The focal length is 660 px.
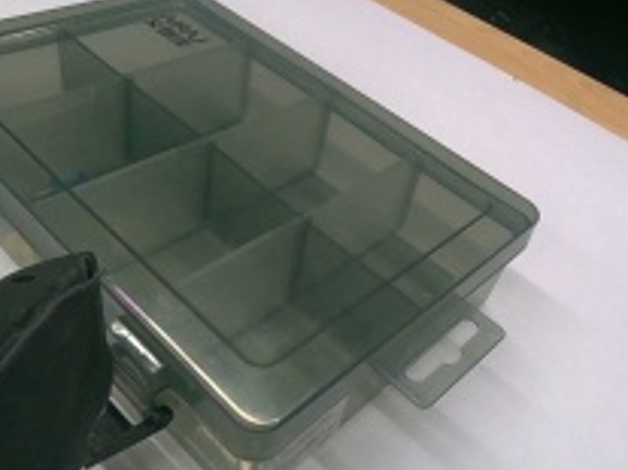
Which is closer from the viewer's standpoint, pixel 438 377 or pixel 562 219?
pixel 438 377

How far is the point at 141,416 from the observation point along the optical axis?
6.57 inches

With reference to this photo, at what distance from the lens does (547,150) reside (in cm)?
34.1

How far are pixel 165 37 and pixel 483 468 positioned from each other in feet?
0.698

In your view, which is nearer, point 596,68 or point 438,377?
point 438,377

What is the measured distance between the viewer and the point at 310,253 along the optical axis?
19.5cm

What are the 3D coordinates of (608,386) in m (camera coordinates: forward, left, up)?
(0.231, -0.105, -0.054)

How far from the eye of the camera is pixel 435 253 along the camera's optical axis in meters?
0.201

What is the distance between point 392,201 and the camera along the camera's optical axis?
0.220 meters

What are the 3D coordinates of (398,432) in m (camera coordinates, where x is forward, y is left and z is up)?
(0.205, -0.027, -0.062)

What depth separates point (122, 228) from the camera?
22.2cm

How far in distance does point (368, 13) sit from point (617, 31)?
4.393 ft

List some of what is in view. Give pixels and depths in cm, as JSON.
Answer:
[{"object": "box", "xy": [213, 198], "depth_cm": 24.3}]

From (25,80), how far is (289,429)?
0.198m

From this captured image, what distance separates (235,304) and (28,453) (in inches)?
4.05

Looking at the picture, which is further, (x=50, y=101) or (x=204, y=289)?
(x=50, y=101)

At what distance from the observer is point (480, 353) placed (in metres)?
0.188

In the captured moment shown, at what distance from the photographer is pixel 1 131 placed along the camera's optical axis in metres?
0.210
